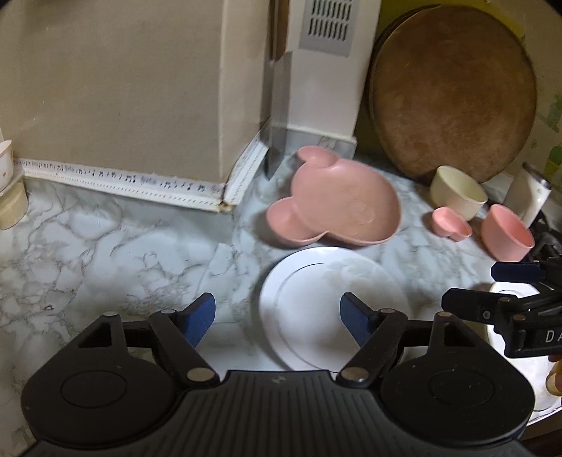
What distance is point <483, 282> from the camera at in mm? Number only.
301
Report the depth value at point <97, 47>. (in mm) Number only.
166
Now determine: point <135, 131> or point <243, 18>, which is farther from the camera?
point <135, 131>
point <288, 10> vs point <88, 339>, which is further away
point <288, 10>
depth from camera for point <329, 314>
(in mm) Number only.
253
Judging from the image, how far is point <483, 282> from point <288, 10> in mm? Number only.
466
